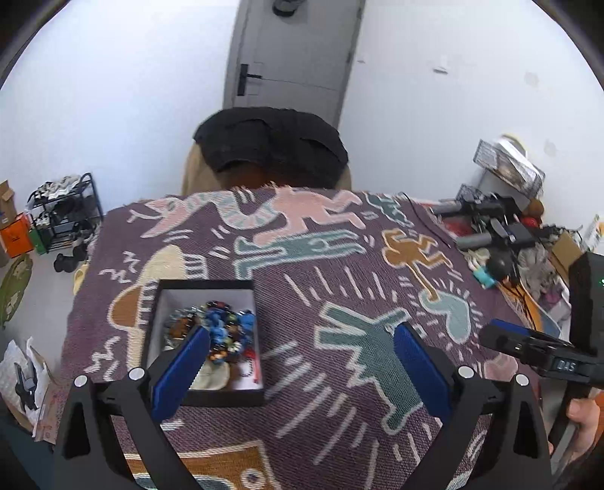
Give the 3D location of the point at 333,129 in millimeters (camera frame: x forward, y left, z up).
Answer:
(694, -106, 434)

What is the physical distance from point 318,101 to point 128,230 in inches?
64.57

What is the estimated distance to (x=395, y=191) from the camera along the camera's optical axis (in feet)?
4.03

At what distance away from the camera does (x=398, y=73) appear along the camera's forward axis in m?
0.94

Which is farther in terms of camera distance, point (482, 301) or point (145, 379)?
point (482, 301)

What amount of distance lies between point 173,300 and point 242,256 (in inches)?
5.37

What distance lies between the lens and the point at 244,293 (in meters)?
0.24

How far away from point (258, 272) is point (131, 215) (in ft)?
0.95

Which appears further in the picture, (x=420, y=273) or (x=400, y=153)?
(x=400, y=153)

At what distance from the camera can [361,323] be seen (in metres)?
0.28

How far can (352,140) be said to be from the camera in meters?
1.50

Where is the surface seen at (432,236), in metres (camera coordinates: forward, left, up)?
(0.496, -0.313, 0.051)

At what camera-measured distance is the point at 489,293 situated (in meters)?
0.38

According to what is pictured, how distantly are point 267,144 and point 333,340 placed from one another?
0.56 m

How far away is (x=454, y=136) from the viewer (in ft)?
2.56

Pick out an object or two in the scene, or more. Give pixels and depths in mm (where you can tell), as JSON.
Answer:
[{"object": "black box", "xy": [248, 397], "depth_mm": 159}, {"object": "door", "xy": [295, 53]}]

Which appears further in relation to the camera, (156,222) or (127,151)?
(127,151)

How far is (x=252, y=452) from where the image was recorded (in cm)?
15.1
